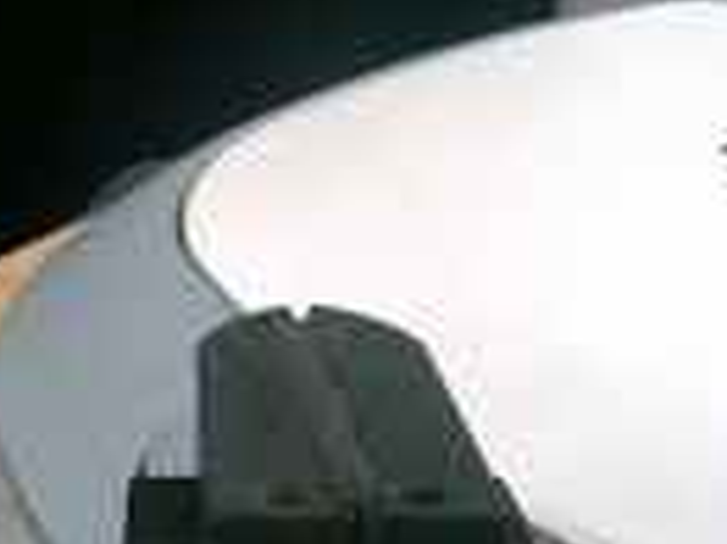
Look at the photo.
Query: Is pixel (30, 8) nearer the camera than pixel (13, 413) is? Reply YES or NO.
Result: NO
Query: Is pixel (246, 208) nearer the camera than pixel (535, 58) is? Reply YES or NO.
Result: YES
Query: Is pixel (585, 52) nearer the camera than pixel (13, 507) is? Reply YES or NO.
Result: NO
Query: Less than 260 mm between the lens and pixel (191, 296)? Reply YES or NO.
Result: YES
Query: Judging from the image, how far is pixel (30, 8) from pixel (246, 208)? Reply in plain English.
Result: The direct distance between pixel (30, 8) and pixel (246, 208) works out to 1197 mm.
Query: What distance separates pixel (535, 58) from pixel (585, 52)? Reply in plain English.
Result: Taking depth into account, pixel (535, 58) and pixel (585, 52) are 10 mm apart.
